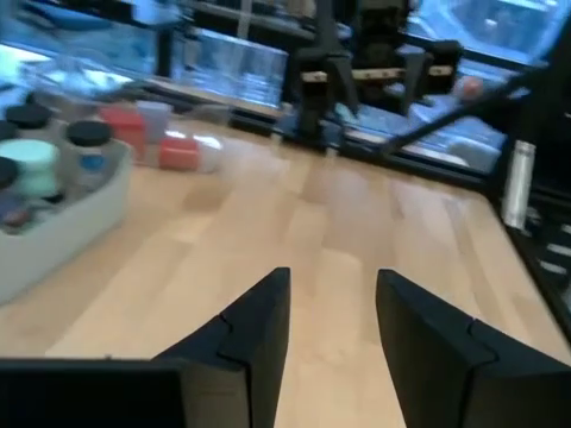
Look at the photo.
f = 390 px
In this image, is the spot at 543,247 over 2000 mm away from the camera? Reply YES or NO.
NO.
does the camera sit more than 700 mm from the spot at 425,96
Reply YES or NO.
NO.
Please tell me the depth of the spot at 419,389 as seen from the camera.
75 mm.
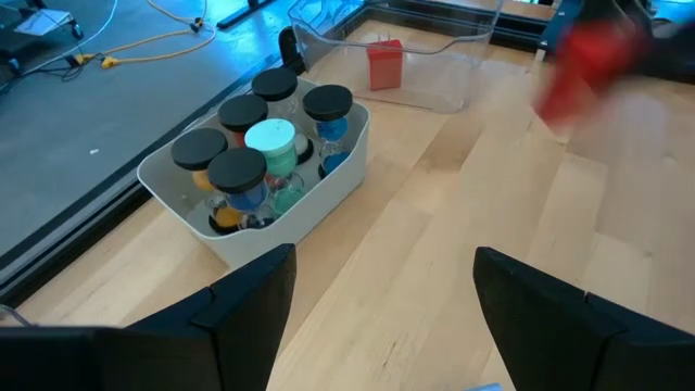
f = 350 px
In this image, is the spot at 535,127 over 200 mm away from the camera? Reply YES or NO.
YES.
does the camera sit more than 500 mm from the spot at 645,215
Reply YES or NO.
NO.
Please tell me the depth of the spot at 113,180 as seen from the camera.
1667 mm.
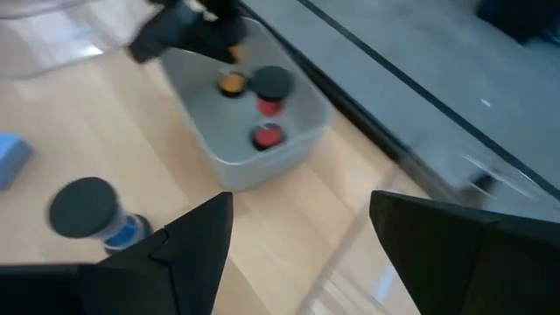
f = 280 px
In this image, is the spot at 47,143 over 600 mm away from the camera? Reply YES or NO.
NO.
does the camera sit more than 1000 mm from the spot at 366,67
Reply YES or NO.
YES.
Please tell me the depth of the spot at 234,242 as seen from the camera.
304 mm.
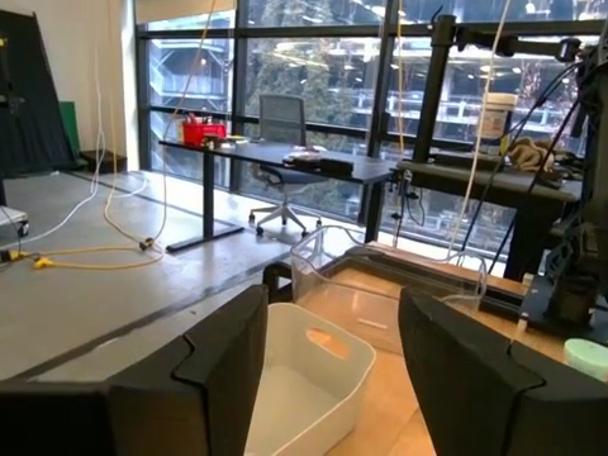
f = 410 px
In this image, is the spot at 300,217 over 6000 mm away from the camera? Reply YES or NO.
NO.
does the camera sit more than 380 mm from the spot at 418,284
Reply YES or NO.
YES.
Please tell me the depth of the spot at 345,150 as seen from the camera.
3770 mm.
